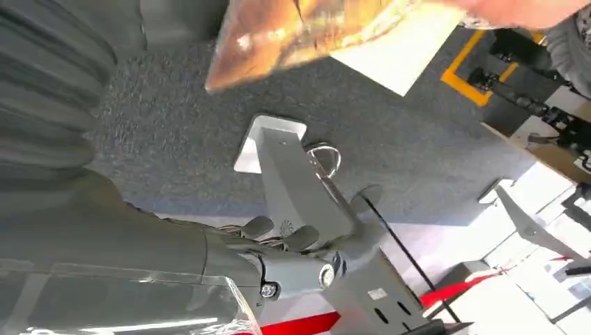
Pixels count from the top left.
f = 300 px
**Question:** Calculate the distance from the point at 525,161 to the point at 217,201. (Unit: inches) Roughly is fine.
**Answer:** I'd say 116 in.

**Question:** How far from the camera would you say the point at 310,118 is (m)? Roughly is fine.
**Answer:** About 1.49 m from the camera.

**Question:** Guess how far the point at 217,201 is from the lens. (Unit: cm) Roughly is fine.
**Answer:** Maybe 159 cm.

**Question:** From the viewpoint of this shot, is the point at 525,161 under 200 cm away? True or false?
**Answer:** false

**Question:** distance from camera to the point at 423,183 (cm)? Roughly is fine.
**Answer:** About 235 cm.

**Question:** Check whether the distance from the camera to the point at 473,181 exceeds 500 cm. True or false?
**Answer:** false

